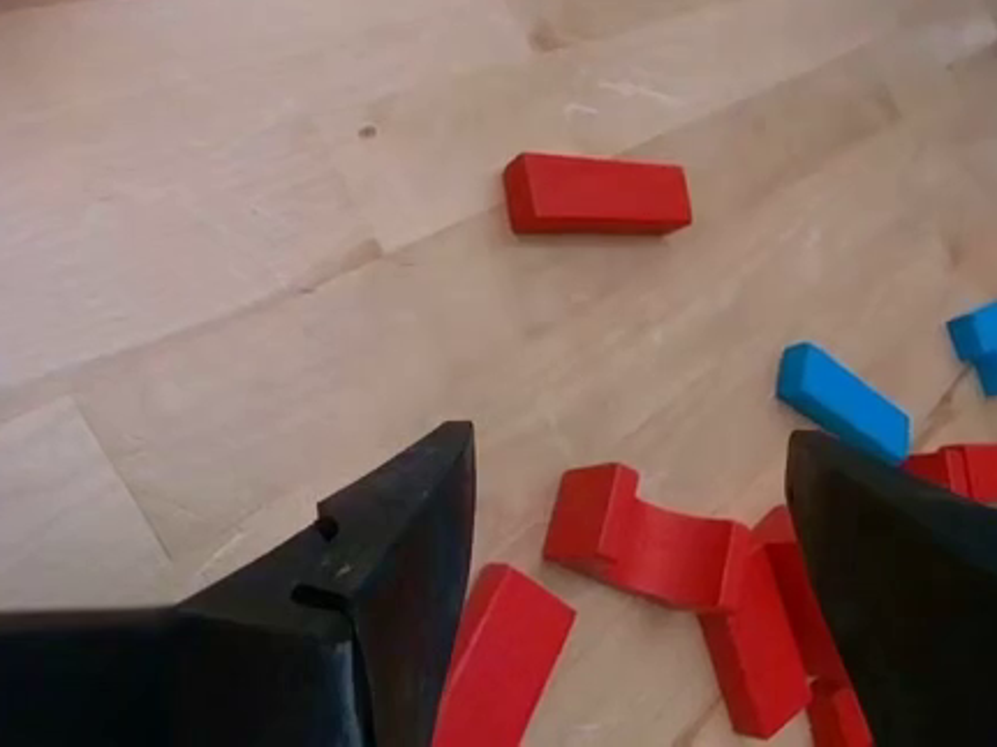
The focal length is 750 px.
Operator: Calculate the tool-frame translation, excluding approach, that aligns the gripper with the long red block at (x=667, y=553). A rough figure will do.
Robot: 2 centimeters right; 10 centimeters down.
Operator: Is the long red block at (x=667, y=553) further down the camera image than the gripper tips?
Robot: Yes.
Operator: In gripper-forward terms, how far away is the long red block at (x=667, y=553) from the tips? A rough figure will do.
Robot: Approximately 11 centimeters.
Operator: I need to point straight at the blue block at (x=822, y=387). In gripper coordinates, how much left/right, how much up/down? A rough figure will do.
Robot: 10 centimeters right; 7 centimeters down.
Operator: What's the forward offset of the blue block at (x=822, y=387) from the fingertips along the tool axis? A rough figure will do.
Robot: Approximately 20 centimeters.
